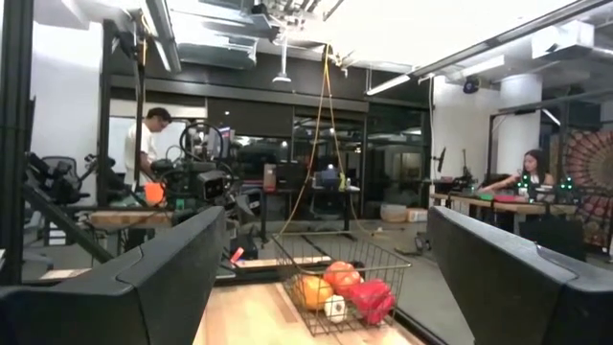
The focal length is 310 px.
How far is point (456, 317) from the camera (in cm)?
235.2
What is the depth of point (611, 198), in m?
3.272
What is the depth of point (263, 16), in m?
3.429
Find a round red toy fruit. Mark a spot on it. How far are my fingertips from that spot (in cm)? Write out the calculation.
Where the fingertips would meet: pixel (335, 223), depth: about 10.9 cm
Round red toy fruit: pixel (341, 276), depth: about 63.3 cm
Ahead = object depth - fingertip depth = 63.3 - 10.9 = 52.4 cm
Right of the fingertips: about 6.4 cm
Down from the fingertips: about 19.8 cm
Distance = sqrt(ahead^2 + right^2 + down^2) = sqrt(52.4^2 + 6.4^2 + 19.8^2) = 56.4 cm
